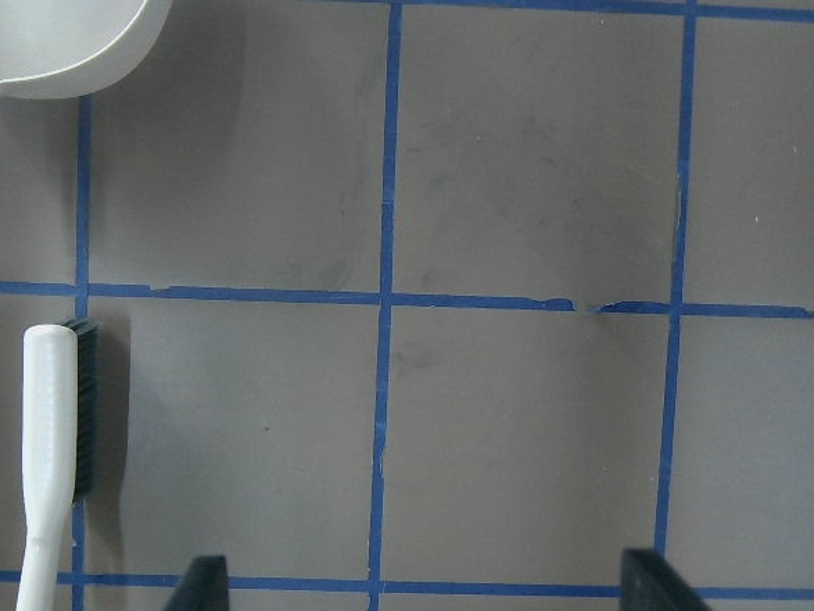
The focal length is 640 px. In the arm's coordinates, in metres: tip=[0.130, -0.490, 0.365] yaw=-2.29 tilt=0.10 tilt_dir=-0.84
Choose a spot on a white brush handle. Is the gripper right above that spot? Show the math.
White brush handle: pixel (47, 346)
Where the gripper would land: (384, 405)
Offset right in the picture ≈ -0.243 m
Offset up in the picture ≈ 0.053 m
Picture right, in the arm's axes = (cos(yaw), sin(yaw)) = (cos(-2.29), sin(-2.29)) = (-0.659, -0.752)
Picture up, in the arm's axes = (-sin(yaw), cos(yaw)) = (0.752, -0.659)
Move = offset right × picture right + offset up × picture up = -0.243 × (-0.659, -0.752) + 0.053 × (0.752, -0.659) = (0.200, 0.148) m
Target = tip + move = (0.130, -0.490) + (0.200, 0.148) = (0.330, -0.342) m
Distance to move = √(0.200² + 0.148²) = 0.249 m
Lined up (within 0.02 m)? 0.249 ≥ 0.02, so no
